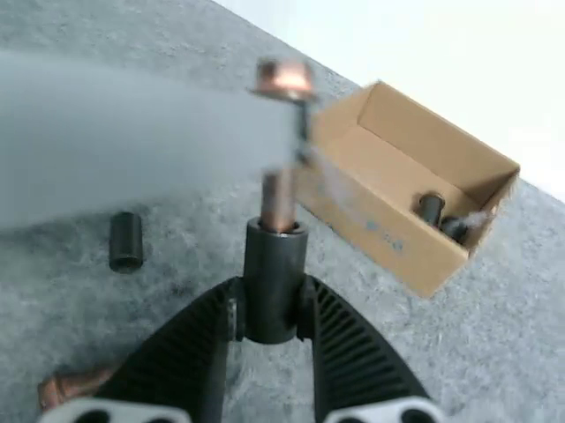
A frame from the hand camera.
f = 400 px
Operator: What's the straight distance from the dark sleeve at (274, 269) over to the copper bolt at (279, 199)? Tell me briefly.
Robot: Estimated: 0.7 inches.
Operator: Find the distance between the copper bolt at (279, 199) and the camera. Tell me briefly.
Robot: Approximately 4.1 inches.
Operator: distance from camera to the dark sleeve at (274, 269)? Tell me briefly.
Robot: Estimated at 4.2 inches.
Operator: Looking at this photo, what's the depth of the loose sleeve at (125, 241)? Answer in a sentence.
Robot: It's 9.0 inches away.
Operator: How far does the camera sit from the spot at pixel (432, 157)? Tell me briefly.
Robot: Roughly 14.9 inches from the viewpoint.
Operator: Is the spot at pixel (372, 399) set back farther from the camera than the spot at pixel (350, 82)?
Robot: no
